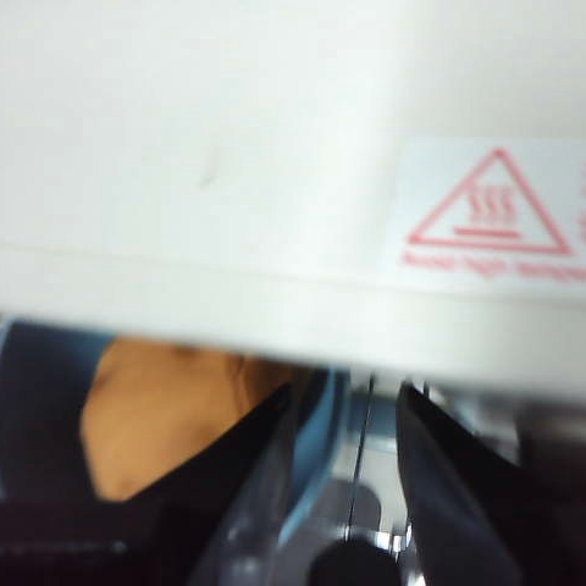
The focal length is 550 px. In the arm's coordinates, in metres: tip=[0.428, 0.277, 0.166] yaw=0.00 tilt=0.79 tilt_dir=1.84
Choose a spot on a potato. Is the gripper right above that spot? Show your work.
Potato: at (155, 416)
Where the gripper would land: (346, 397)
Gap right in the image ≈ -0.059 m
Gap up in the image ≈ -0.001 m
Image right, in the arm's axes = (cos(yaw), sin(yaw)) = (cos(0.00), sin(0.00)) = (1.000, 0.000)
Image up, in the arm's axes = (-sin(yaw), cos(yaw)) = (0.000, 1.000)
Move = gap right × image right + gap up × image up = -0.059 × (1.000, 0.000) + (-0.001) × (0.000, 1.000) = (-0.059, -0.001) m
Goal = tip + move = (0.428, 0.277) + (-0.059, -0.001) = (0.369, 0.276) m
Length of the move = √((-0.059)² + (-0.001)²) = 0.059 m
Lined up (within 0.02 m)? 0.059 ≥ 0.02, so no
